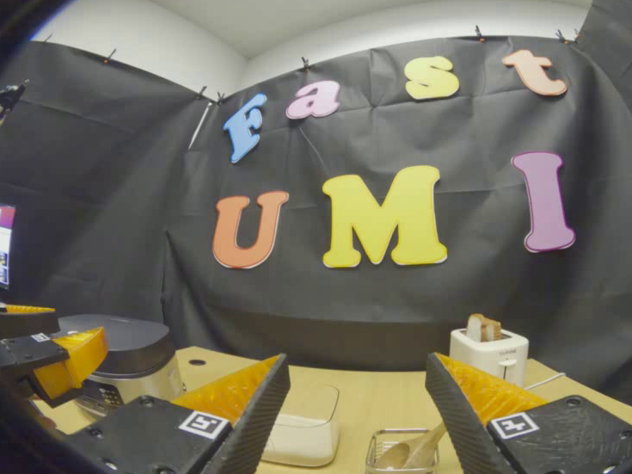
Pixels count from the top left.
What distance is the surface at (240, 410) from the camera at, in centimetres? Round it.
8 centimetres.
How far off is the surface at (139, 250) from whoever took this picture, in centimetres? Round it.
100 centimetres.
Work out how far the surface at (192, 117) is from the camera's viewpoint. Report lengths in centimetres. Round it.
132 centimetres.
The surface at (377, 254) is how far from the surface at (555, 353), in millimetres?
610 millimetres.
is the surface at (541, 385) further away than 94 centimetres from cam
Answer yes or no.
No.
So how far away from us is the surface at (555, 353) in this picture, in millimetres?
482 millimetres.
